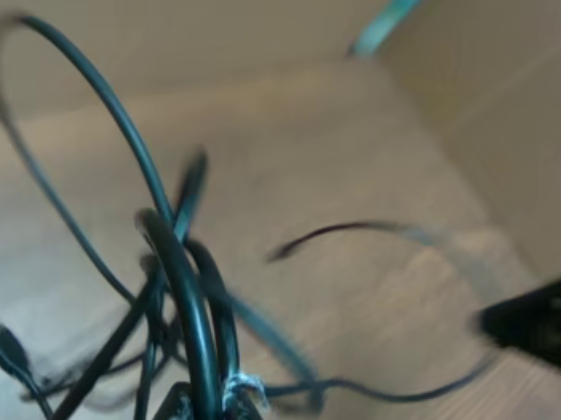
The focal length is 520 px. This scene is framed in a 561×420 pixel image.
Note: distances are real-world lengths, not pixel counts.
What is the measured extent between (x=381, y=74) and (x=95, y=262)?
683 millimetres

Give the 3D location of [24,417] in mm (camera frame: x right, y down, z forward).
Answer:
(-232, 189, 440)

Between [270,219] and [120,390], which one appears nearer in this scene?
[120,390]

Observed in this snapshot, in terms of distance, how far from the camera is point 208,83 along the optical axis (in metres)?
0.771

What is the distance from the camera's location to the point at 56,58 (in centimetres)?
55.7

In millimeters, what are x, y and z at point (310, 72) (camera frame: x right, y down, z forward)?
(49, -233, 905)

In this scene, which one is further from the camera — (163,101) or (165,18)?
(163,101)

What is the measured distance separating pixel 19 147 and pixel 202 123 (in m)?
0.249

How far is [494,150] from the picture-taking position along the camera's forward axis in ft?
3.013

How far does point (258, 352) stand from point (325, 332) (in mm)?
103

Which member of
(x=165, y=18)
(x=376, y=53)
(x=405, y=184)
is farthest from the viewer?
(x=376, y=53)

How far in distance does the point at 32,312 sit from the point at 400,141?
0.667m

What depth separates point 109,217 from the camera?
0.582 metres

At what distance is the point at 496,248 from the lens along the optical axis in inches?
35.95

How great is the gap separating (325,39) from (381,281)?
414 mm

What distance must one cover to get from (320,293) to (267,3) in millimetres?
390

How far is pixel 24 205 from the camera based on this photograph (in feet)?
1.764

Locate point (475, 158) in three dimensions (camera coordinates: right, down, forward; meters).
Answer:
(0.333, -0.087, 0.946)

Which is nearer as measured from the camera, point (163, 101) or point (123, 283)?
point (123, 283)

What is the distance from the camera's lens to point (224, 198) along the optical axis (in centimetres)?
67.9

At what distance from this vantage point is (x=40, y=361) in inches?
18.51

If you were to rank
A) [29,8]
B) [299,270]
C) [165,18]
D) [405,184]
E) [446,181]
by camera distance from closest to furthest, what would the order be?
1. [29,8]
2. [165,18]
3. [299,270]
4. [405,184]
5. [446,181]

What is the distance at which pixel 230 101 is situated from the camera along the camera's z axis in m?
0.777
